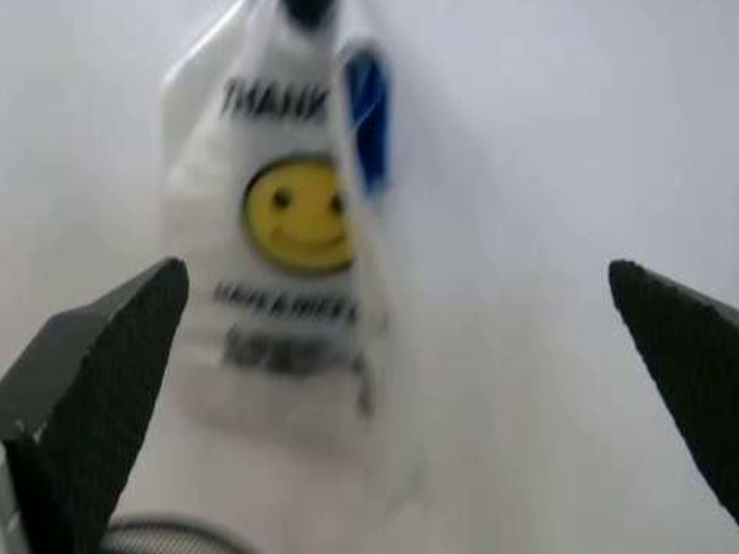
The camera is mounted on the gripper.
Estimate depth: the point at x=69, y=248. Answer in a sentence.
That's 572 mm.
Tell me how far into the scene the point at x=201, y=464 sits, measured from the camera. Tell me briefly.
Somewhere near 600 mm.
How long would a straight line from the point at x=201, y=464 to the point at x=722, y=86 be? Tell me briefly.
Somewhere around 596 mm.
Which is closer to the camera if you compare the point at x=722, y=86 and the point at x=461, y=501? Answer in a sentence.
The point at x=722, y=86 is nearer the lens.
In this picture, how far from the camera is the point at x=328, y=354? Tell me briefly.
Estimated at 521 mm.
